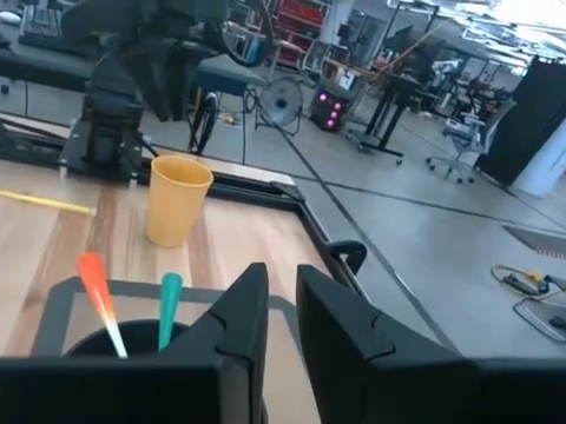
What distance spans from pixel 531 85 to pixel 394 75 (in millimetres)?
1981

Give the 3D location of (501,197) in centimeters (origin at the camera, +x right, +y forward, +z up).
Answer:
(290.7, 539.8, 19.7)

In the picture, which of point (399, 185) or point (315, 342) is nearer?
point (315, 342)

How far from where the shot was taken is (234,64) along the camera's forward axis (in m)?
1.13

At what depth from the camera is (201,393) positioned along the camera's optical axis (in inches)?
1.38

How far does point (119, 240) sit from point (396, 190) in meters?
3.83

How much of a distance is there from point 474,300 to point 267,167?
1.82m

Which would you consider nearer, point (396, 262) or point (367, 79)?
point (396, 262)

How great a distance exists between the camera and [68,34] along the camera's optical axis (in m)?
0.33

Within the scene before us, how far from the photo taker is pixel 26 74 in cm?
79.4

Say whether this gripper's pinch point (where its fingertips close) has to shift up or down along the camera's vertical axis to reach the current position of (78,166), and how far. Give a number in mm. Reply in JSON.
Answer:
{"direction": "up", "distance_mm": 89}

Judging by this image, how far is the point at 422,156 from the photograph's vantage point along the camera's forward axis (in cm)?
553.4

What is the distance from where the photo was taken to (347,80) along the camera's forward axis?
5.06 m

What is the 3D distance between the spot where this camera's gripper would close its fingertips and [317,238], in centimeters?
54.9

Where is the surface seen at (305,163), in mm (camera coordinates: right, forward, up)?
(214, 3785, 478)

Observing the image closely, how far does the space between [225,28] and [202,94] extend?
103.0 cm

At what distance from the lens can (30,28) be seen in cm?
87.9

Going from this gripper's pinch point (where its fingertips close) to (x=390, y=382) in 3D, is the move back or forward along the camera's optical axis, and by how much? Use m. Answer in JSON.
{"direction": "back", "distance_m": 0.056}

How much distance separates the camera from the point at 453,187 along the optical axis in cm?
495.8

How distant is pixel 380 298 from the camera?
2.19m

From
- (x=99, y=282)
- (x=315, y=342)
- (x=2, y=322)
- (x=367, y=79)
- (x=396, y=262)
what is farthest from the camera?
(x=367, y=79)

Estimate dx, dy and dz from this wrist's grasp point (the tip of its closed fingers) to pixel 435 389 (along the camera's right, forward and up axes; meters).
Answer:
(0.017, -0.066, -0.001)

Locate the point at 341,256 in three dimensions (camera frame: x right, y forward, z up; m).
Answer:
(0.091, 0.622, -0.071)

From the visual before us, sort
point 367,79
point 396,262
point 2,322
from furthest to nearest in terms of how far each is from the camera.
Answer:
point 367,79 → point 396,262 → point 2,322

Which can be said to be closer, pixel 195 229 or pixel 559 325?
pixel 195 229

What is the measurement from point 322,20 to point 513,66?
2531 millimetres

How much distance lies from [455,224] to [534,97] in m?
2.64
